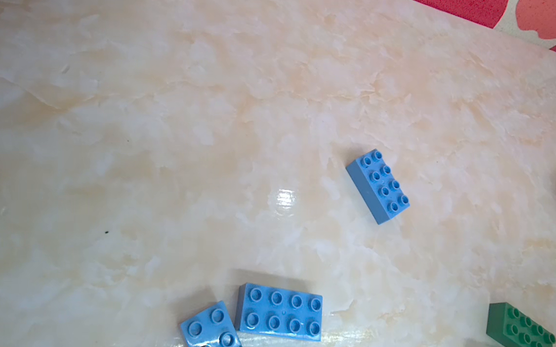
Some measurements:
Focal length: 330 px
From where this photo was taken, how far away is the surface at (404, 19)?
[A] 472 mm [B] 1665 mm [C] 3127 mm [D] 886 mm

A

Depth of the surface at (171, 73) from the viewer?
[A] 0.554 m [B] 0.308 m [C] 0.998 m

B

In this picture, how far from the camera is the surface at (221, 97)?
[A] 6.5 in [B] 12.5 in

B

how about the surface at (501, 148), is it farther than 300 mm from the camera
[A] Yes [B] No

A

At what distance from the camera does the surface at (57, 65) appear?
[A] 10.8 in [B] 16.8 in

A

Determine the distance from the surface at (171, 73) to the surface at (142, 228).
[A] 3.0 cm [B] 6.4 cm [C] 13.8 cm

C

